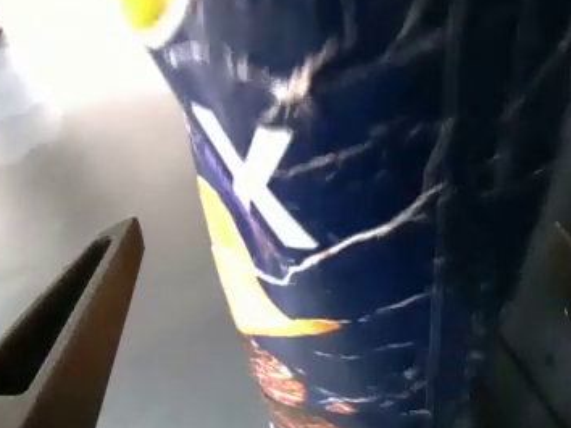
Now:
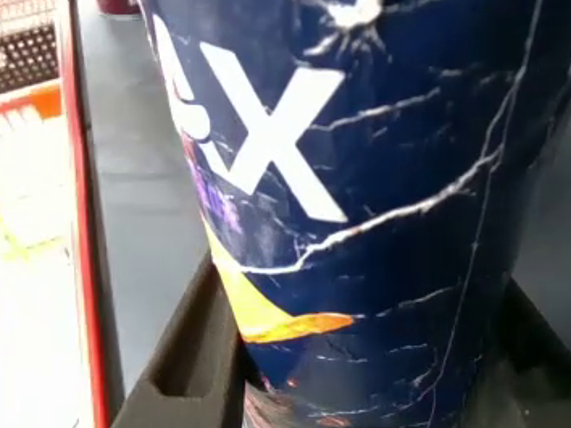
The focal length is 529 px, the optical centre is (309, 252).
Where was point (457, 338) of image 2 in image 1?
on the gripper
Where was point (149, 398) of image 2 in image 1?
on the gripper
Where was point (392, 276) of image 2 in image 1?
on the gripper
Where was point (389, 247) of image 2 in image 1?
on the gripper
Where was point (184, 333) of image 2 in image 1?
on the gripper
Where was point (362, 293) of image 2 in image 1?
on the gripper
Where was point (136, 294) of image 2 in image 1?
out of view
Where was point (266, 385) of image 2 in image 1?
on the gripper
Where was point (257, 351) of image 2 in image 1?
on the gripper
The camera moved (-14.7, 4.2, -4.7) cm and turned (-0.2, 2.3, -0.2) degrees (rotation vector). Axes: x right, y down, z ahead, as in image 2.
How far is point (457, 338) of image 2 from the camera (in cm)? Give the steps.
Match in image 1: it moves with the camera, so can't triangulate
Depth ~ 8.1 cm
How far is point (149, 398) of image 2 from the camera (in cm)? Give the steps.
Match in image 1: it moves with the camera, so can't triangulate
Depth ~ 8.1 cm
